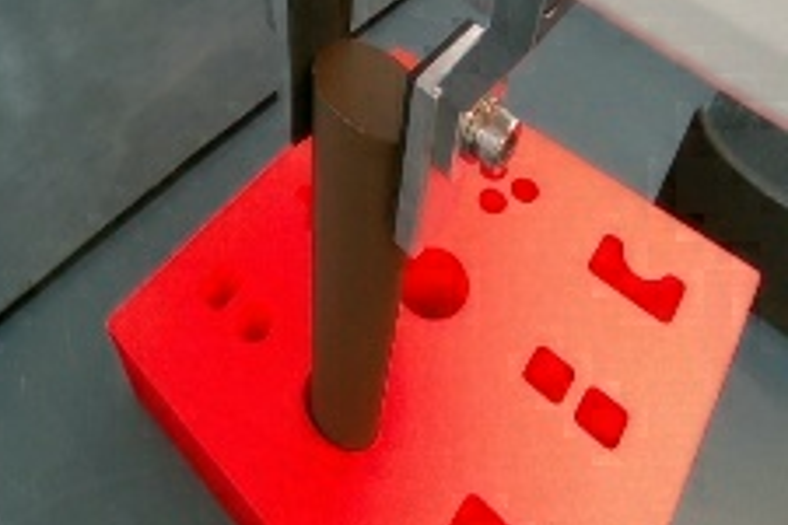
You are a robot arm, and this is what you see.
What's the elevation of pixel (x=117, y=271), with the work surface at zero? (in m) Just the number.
0.000
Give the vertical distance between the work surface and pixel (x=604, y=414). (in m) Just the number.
0.041
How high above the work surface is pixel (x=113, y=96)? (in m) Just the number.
0.046
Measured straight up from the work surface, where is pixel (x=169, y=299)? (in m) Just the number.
0.049
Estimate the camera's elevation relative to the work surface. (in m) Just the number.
0.257
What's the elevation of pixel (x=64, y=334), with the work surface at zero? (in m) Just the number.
0.000
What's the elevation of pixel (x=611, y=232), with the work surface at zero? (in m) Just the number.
0.049
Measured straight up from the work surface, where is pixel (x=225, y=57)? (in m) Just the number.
0.033
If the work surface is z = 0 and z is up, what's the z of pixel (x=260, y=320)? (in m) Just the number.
0.039
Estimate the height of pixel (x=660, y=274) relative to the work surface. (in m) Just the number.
0.049
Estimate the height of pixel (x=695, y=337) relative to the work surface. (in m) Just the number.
0.049
